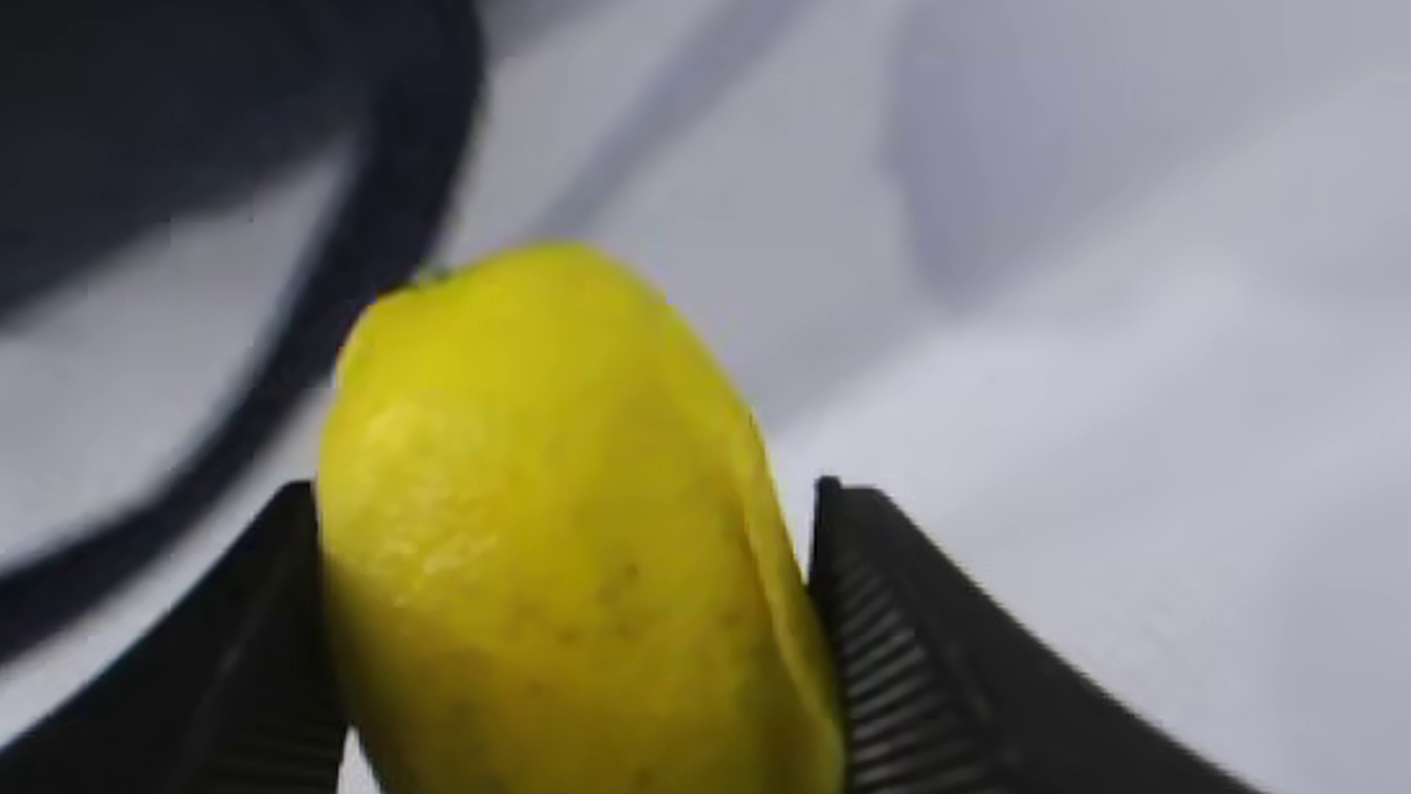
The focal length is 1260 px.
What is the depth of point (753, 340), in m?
0.250
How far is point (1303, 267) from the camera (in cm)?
24.0
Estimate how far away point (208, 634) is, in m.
0.089
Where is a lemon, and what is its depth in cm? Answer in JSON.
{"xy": [587, 676], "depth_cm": 9.9}
